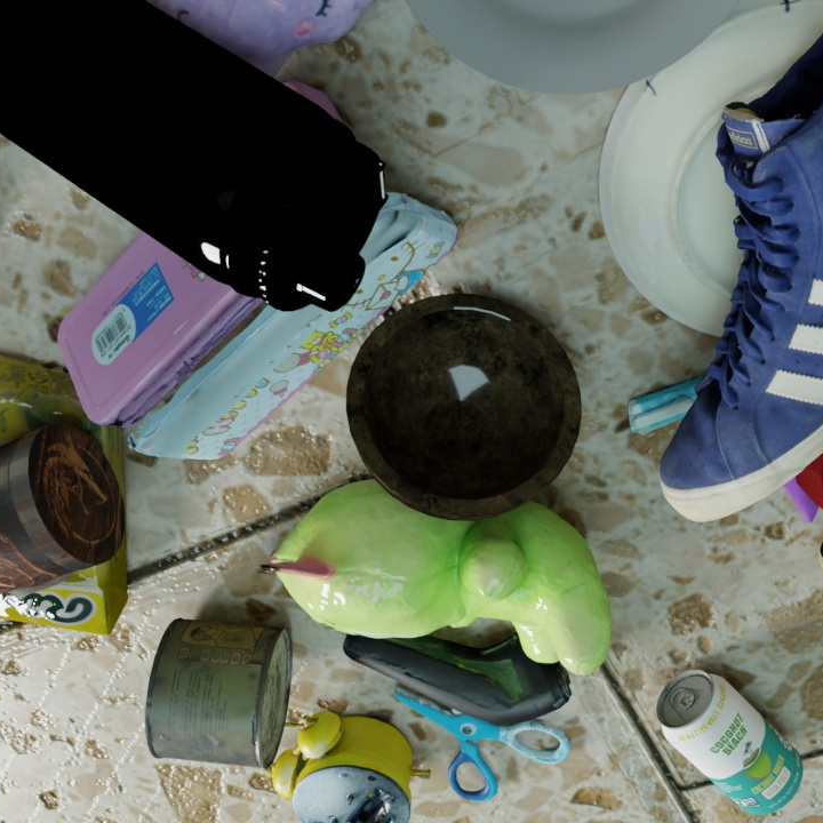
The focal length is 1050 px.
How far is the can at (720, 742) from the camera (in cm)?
69.5
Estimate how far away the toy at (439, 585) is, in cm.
60.5
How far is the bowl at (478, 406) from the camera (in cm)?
56.2
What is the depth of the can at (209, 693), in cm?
68.3
